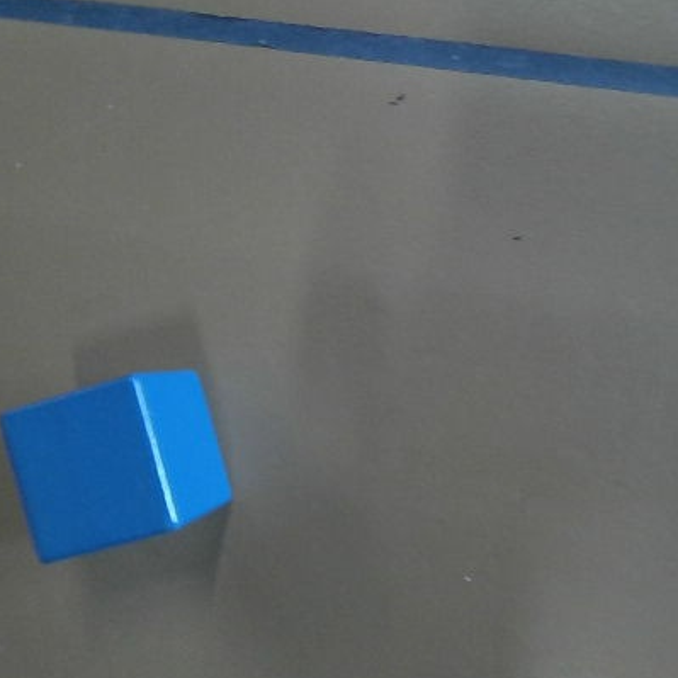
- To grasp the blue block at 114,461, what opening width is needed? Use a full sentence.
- The physical width of the blue block at 114,461 comes out to 2.5 inches.
